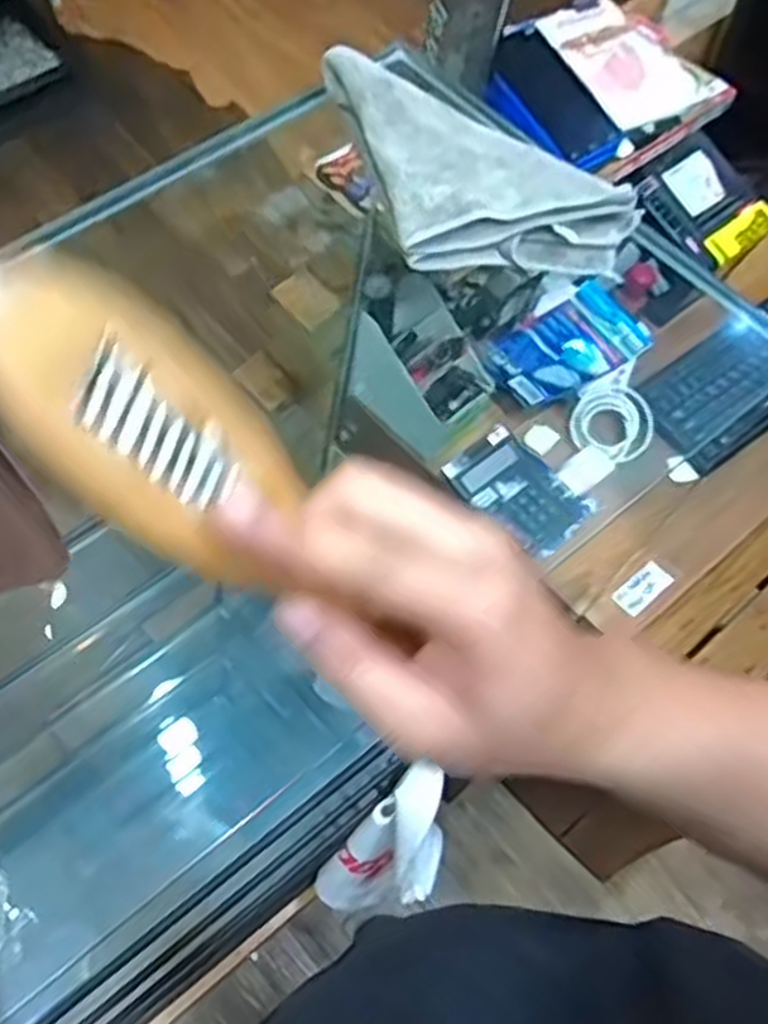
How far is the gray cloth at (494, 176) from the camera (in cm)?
60.3
